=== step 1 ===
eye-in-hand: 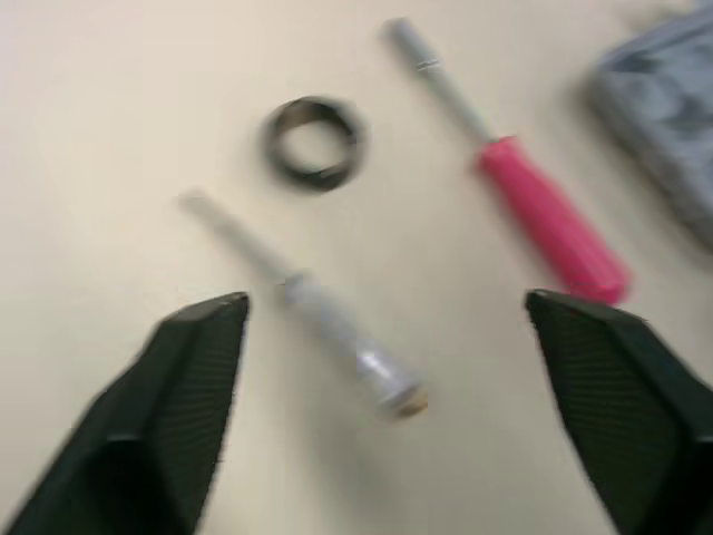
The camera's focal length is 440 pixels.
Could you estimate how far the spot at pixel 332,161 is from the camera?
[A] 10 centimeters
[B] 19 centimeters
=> B
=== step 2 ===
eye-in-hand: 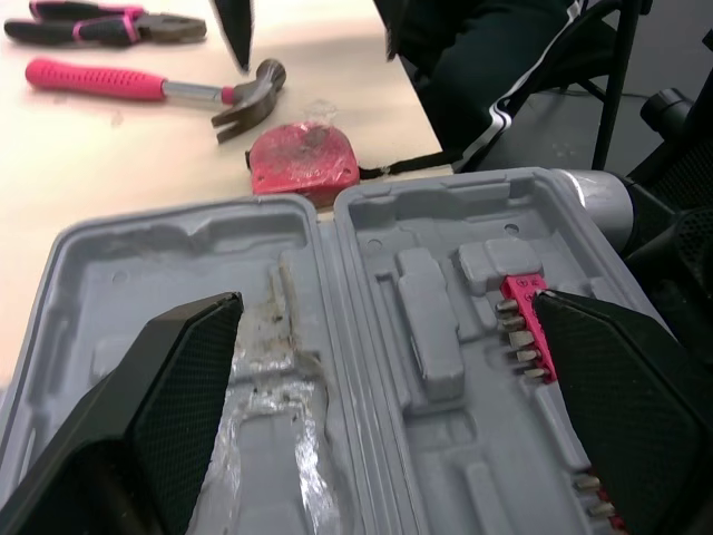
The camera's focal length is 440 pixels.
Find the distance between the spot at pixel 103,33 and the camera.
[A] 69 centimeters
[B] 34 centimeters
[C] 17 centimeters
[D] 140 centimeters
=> B
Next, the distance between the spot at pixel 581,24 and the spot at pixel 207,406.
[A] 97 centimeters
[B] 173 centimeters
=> A
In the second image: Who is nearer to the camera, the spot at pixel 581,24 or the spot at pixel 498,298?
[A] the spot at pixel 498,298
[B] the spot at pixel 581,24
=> A
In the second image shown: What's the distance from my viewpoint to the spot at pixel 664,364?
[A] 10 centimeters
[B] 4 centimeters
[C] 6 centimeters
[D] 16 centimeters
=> C
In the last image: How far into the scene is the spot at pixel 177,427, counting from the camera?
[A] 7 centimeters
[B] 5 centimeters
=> A
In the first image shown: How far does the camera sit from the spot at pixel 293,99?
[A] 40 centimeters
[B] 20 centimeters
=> B
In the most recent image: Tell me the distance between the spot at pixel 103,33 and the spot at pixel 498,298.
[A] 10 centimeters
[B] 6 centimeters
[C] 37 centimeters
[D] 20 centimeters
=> C
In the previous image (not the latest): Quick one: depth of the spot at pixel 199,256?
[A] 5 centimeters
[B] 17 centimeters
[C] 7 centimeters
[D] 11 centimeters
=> B
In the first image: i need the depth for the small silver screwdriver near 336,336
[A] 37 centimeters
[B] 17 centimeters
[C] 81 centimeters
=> B
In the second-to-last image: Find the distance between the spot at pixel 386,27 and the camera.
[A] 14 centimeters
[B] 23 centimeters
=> B
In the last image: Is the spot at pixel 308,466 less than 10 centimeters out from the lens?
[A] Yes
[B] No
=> B
